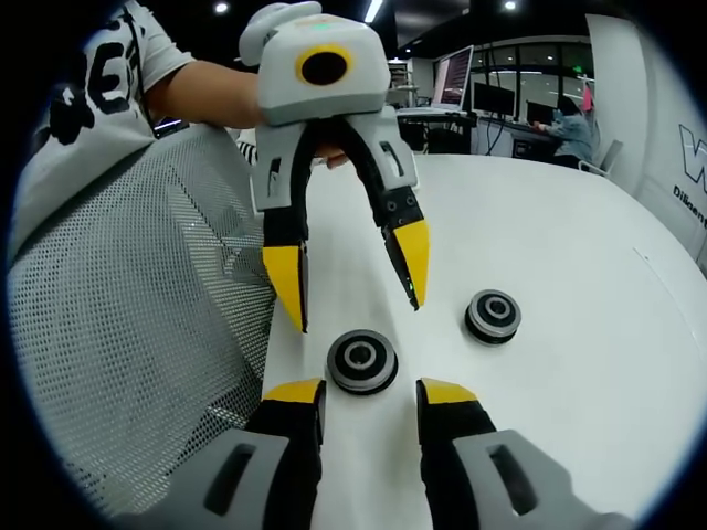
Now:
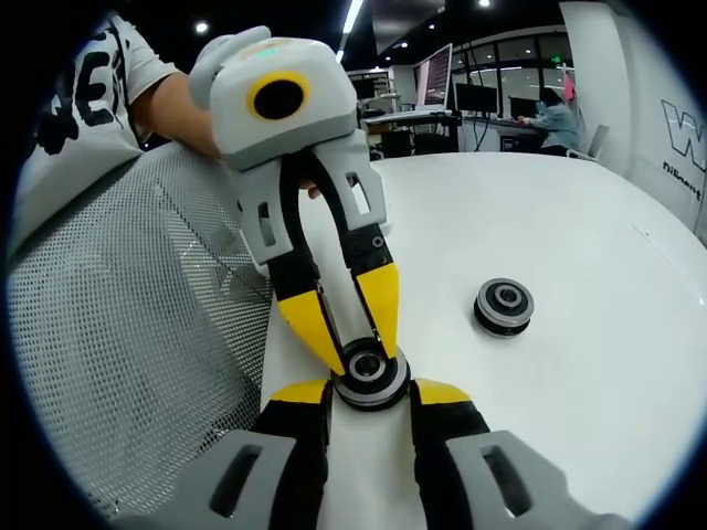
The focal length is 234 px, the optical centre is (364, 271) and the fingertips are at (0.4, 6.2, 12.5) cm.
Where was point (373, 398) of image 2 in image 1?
[364, 384]
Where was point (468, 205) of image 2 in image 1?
[473, 212]
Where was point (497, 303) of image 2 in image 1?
[487, 314]
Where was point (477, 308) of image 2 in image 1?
[468, 317]
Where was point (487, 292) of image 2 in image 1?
[478, 302]
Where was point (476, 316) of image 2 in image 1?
[466, 324]
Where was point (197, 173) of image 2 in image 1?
[210, 158]
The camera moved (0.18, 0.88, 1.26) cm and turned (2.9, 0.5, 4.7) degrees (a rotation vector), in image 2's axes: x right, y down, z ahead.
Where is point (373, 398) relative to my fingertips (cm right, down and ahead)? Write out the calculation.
Match in image 1: (364, 384)
Lens distortion: too large to triangulate
Estimated depth ~ 10.5 cm
Right of the camera ~ 0.4 cm
Down from the camera ~ 6.4 cm
From the fingertips = (right, down, depth) - fingertips = (0.4, 6.4, 10.5) - (0.4, 6.2, 12.5) = (0.0, 0.2, -2.0) cm
Would closing now pinch that exact spot? yes
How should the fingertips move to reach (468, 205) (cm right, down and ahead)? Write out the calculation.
Match in image 1: (473, 212)
Lens distortion: too large to triangulate
Estimated depth ~ 28.3 cm
Right of the camera ~ 14.0 cm
Down from the camera ~ -8.7 cm
From the fingertips = (right, down, depth) - fingertips = (14.0, -8.7, 28.3) - (0.4, 6.2, 12.5) = (13.6, -14.9, 15.8) cm
Would closing now pinch that exact spot? no
